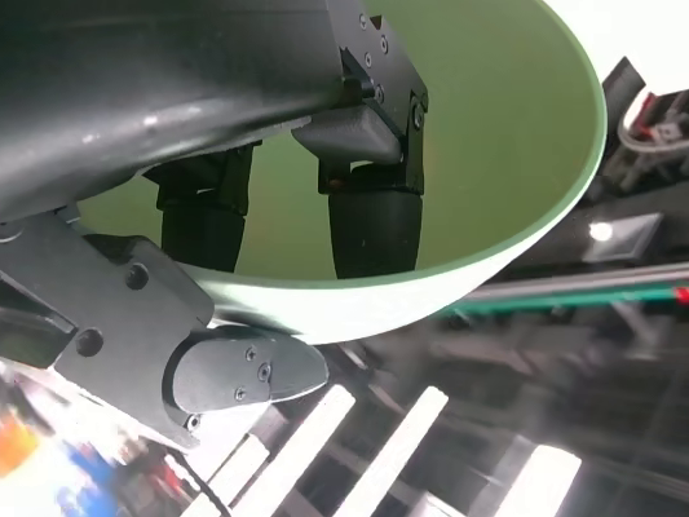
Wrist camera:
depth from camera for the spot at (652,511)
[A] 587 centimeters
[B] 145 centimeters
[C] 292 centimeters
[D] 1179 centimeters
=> C
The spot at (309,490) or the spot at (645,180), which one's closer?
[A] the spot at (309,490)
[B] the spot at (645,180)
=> B
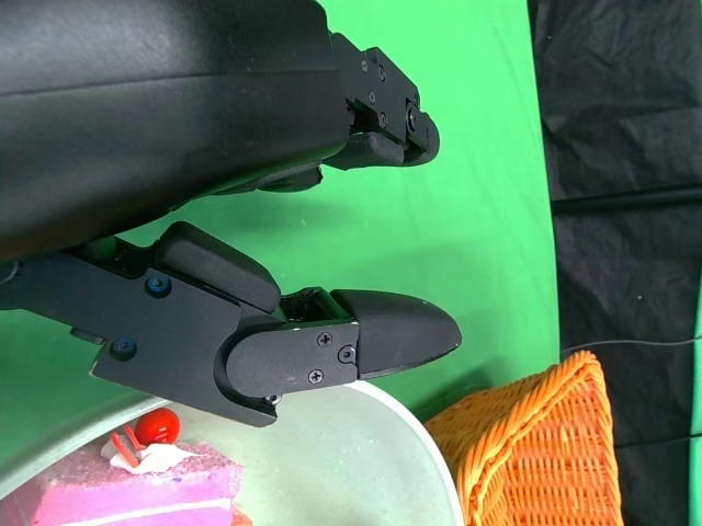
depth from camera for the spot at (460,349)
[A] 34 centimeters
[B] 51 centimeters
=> A
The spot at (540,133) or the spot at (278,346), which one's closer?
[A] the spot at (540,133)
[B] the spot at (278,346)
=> B
